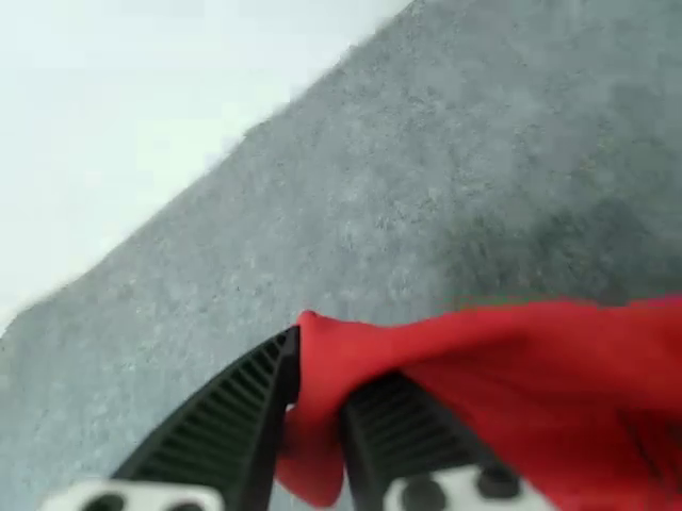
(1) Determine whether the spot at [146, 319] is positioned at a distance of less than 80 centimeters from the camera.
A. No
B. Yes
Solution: B
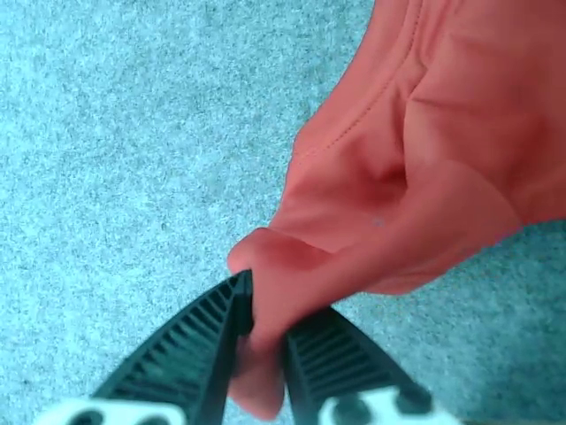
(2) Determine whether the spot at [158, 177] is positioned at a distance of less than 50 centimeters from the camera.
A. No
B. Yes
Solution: B
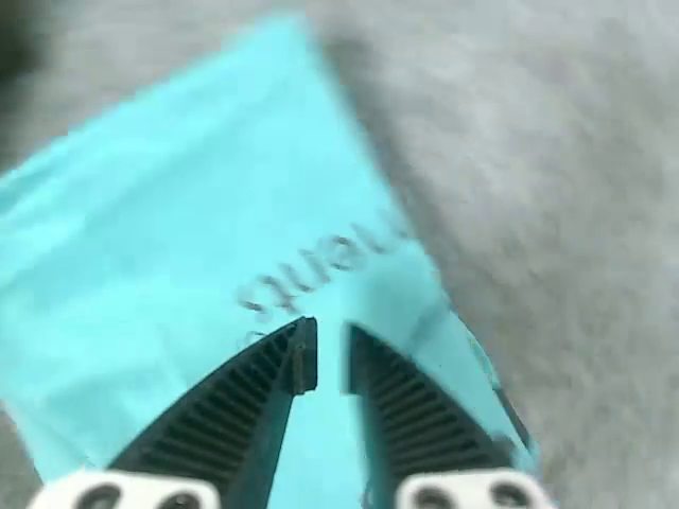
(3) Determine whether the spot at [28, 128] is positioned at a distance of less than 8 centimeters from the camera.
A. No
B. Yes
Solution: A
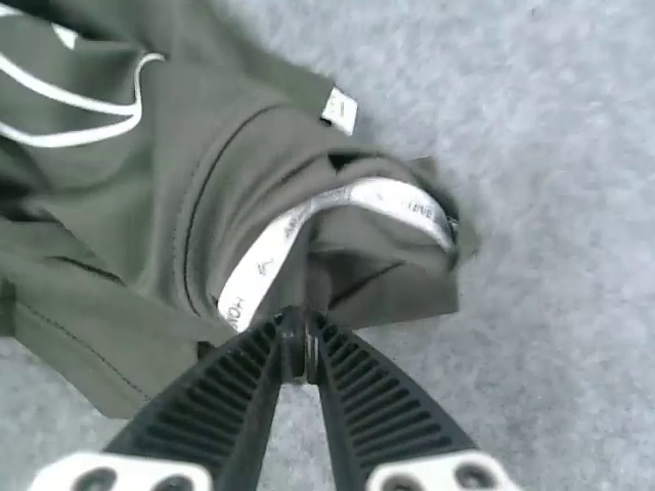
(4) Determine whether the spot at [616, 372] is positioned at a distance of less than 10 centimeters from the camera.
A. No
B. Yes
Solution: A
